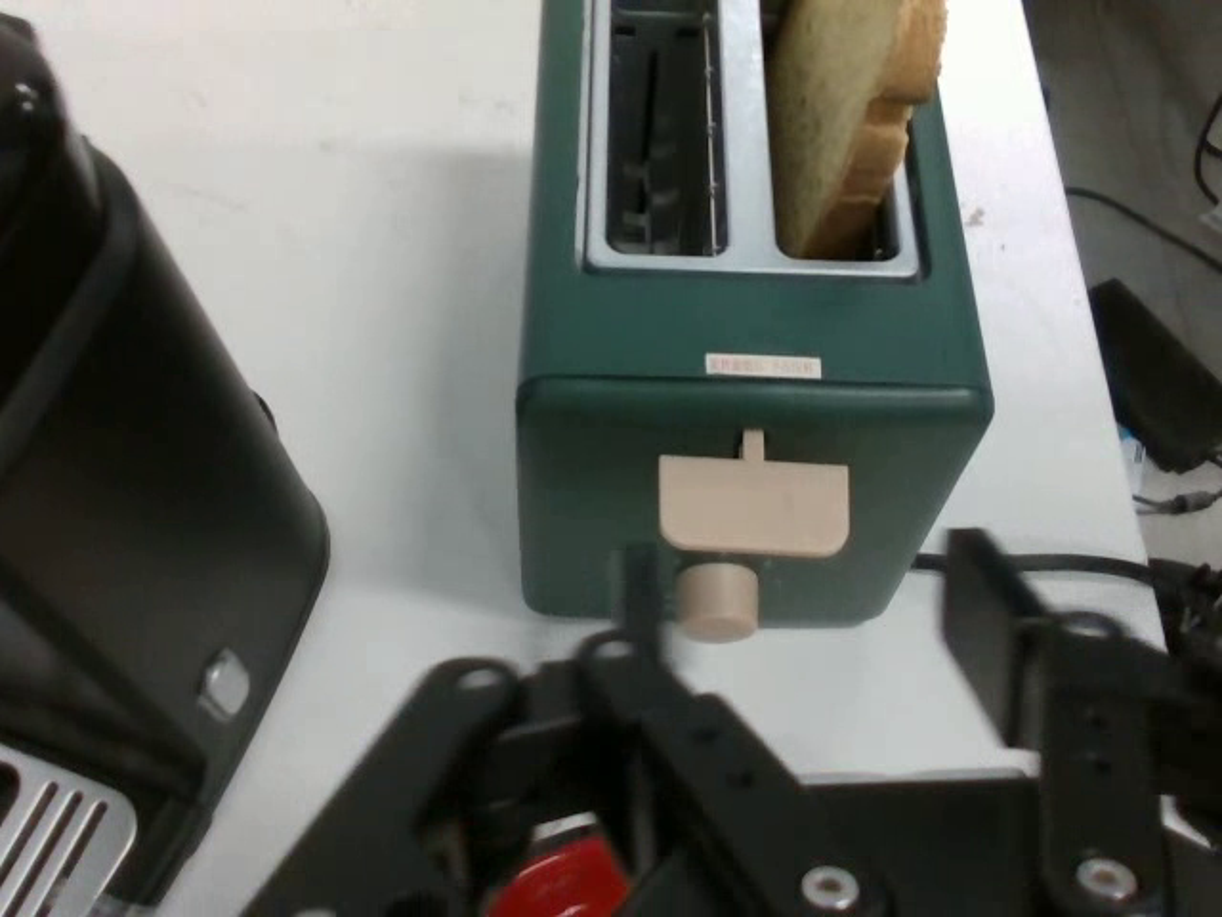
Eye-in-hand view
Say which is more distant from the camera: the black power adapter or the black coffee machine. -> the black power adapter
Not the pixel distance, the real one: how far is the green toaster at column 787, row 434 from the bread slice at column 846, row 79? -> approximately 10.5 cm
